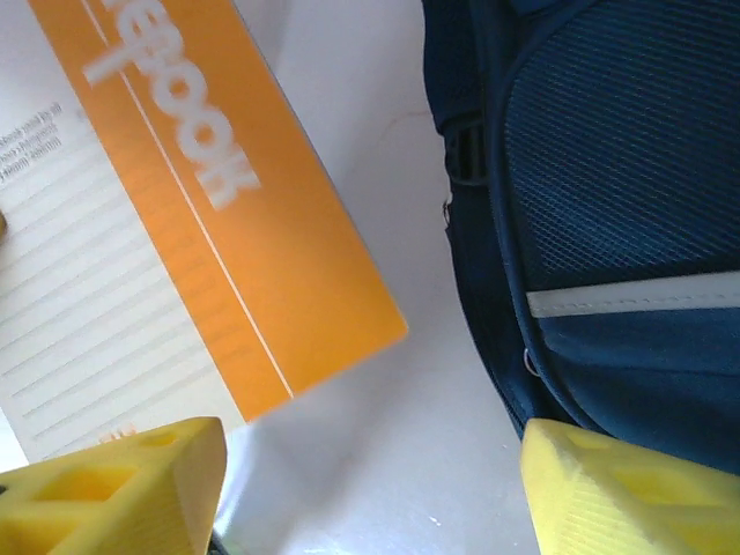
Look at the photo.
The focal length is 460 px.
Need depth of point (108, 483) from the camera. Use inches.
About 2.9 inches.
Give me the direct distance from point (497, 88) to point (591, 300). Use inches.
About 3.9 inches.
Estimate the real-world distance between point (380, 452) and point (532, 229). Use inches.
About 7.9 inches.
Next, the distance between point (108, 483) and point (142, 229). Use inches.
About 4.0 inches.
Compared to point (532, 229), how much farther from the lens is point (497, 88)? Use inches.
About 1.0 inches.
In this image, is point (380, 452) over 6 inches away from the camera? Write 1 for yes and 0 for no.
1
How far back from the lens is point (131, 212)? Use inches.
About 6.1 inches.
